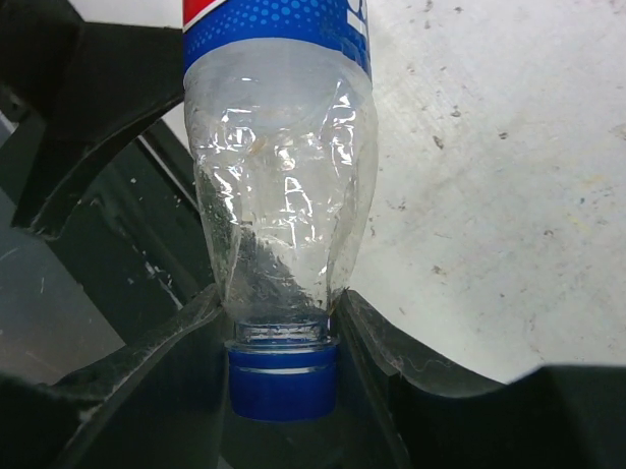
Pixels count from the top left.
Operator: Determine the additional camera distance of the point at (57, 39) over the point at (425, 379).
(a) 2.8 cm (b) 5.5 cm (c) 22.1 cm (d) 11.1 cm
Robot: (d) 11.1 cm
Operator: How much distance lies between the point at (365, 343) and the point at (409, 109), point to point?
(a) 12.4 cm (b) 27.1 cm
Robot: (b) 27.1 cm
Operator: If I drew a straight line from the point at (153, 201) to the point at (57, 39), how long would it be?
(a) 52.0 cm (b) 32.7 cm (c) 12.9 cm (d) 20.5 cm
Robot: (d) 20.5 cm
